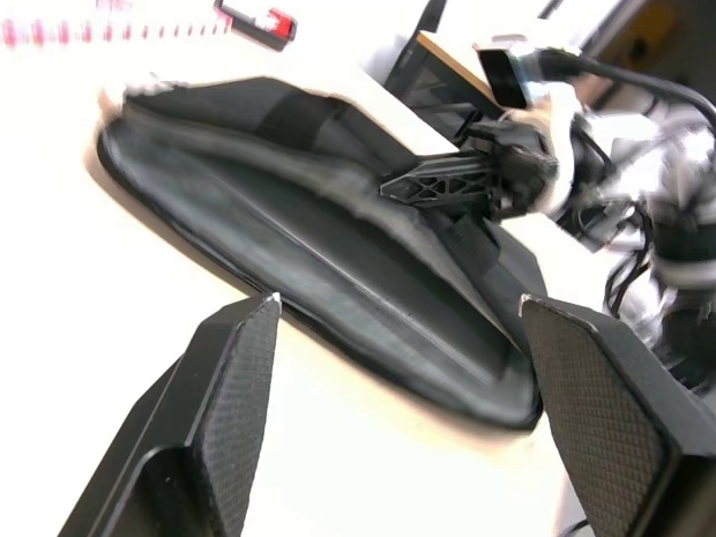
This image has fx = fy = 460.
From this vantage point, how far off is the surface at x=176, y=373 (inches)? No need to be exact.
It's 3 inches away.
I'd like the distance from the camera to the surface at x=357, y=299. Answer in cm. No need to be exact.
Its depth is about 31 centimetres.
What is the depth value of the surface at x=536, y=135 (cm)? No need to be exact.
About 28 centimetres from the camera.
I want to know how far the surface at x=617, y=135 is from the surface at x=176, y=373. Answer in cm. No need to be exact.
Around 33 centimetres, point to point.
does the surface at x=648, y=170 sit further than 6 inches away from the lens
yes
